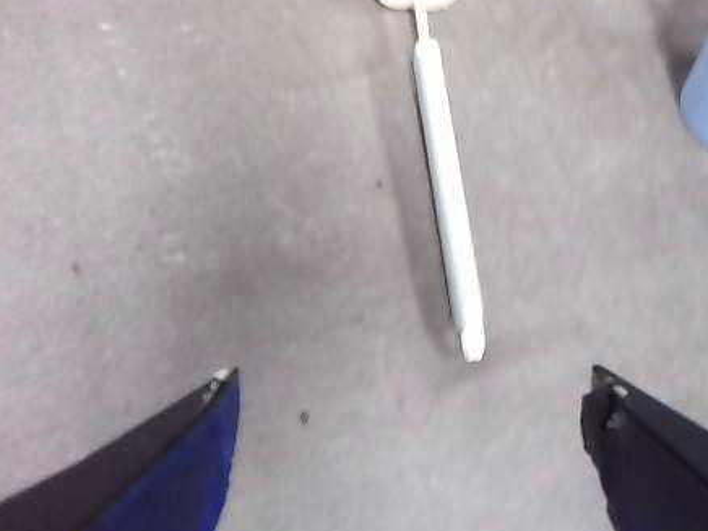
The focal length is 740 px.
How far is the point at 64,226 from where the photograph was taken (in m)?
0.355

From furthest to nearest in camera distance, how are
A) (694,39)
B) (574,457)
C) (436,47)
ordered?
(694,39) → (436,47) → (574,457)

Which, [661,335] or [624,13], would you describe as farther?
[624,13]

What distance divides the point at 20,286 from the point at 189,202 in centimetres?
8.2

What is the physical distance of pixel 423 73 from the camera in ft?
1.218

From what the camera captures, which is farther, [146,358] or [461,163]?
[461,163]

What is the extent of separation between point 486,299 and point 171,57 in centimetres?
20.7

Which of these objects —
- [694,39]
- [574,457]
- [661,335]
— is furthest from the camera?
[694,39]

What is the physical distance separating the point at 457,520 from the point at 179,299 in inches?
6.20

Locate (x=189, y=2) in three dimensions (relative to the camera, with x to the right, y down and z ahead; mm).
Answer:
(-89, -143, 407)

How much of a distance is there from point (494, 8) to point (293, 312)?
0.708 ft

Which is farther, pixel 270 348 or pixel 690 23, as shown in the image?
pixel 690 23

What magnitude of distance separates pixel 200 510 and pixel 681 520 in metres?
0.061

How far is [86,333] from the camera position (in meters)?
0.337

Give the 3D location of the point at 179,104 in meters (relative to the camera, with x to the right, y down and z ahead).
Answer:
(-0.088, -0.082, 0.383)

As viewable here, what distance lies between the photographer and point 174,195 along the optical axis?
36.4 centimetres

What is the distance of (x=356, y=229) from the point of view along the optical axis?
0.363 m

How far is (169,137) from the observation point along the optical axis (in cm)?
37.5

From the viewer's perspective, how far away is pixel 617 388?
102 mm

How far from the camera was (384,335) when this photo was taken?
1.130ft

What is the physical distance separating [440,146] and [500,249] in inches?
2.33

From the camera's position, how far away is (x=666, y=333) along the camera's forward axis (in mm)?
352

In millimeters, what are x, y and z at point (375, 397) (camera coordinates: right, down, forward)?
(10, 59, 334)
